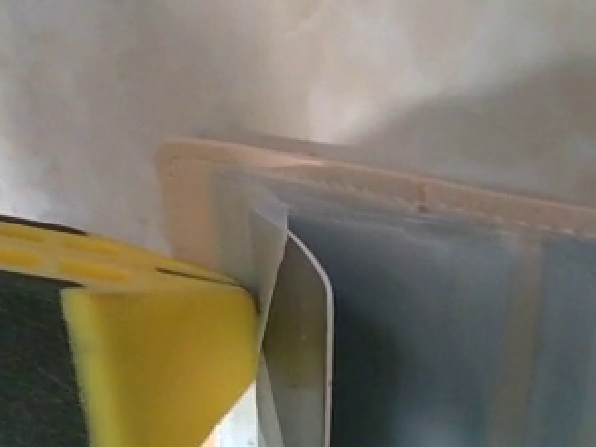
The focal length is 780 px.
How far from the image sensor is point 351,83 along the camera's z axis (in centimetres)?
10.8

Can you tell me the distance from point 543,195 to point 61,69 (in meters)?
0.115

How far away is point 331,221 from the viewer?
0.386 feet

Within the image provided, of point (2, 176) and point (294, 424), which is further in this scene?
point (2, 176)

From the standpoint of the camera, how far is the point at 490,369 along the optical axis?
10.2 cm

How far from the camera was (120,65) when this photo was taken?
150 mm

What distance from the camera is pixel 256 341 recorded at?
13.0 cm

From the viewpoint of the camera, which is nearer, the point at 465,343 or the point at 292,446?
the point at 465,343

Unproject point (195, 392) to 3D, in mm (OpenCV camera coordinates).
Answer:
(-15, 25, 114)

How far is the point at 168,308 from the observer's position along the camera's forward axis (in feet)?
0.354

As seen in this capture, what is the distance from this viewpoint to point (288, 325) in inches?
4.83

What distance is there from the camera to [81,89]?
0.536ft

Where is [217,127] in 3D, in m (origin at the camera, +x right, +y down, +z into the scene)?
(-0.014, -0.017, 0.133)

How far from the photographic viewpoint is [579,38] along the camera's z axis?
0.083m

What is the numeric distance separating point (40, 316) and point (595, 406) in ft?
0.222

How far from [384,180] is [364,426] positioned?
4.1 centimetres

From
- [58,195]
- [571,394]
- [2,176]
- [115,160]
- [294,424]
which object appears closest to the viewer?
[571,394]

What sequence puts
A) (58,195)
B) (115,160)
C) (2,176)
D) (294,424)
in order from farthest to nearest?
(2,176)
(58,195)
(115,160)
(294,424)

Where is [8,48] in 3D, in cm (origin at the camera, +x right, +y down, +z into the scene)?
(-6.8, -4.1, 18.3)

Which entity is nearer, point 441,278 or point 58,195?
point 441,278

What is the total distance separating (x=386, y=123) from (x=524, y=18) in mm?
25

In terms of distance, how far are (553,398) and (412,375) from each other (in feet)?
0.075
